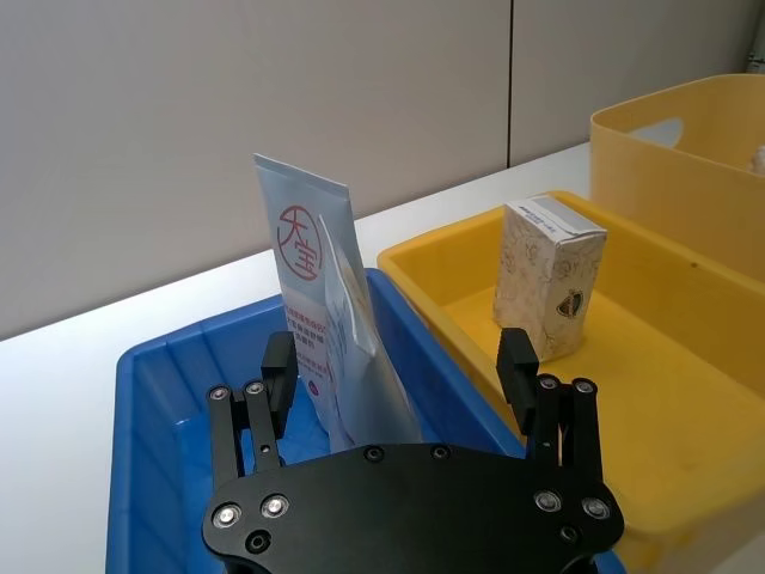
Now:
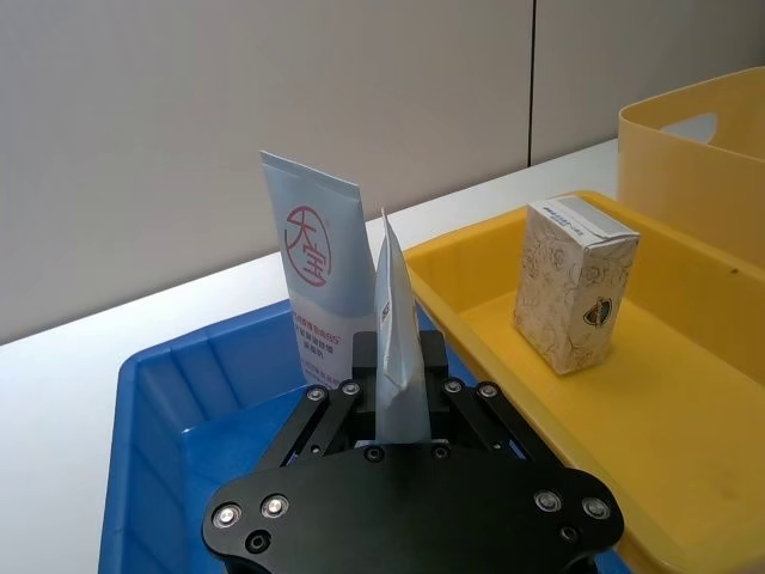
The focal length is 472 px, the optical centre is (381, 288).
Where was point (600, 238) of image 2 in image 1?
[571, 234]
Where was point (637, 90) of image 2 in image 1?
[611, 94]
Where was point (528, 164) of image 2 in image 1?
[508, 165]
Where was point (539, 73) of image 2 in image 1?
[517, 78]
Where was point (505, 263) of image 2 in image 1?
[484, 260]
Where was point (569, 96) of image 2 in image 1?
[546, 100]
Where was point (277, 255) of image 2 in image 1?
[270, 252]
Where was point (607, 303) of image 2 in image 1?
[578, 295]
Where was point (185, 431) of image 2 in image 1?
[180, 422]
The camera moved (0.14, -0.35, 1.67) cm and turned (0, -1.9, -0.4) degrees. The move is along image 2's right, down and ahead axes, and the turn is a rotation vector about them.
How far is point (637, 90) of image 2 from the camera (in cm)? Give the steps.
In image 1: (611, 94)
Lens distortion: small
Corrected for the turn = (611, 94) rotated by (0, 1.9, 0.4) degrees = (632, 92)
Disparity in x = 632 − 637 = -5 px, too small to triangulate
Estimated depth ≈ 62.8 cm
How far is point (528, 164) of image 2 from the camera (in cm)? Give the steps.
In image 1: (508, 165)
Lens distortion: small
Corrected for the turn = (508, 165) rotated by (0, 1.9, 0.4) degrees = (526, 165)
Disparity in x = 526 − 528 = -2 px, too small to triangulate
Estimated depth ≈ 61.7 cm
